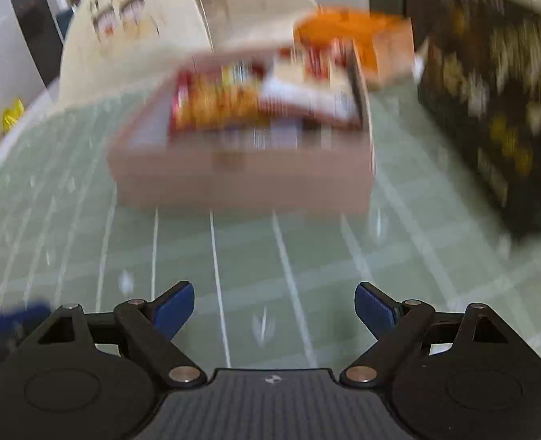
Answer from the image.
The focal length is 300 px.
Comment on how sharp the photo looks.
The photo is rather soft, with the items toward the back looking blurry.
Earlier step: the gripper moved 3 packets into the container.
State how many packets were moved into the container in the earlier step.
3 packets
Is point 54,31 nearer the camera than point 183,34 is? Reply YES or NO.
NO
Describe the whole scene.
A pale pink open box holding some colourful packaged items sits on a greenish surface marked with thin light lines. Two black gripper fingers reach in from the bottom of the view, and a few blurry objects, including an orange one, are in the background.
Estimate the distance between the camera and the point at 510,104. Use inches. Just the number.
6.2
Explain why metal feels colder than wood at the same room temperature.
Metal conducts heat away from your skin faster than wood does.
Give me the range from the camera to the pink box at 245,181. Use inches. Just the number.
7.5
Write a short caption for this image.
Gripper facing a pink box of packaged items
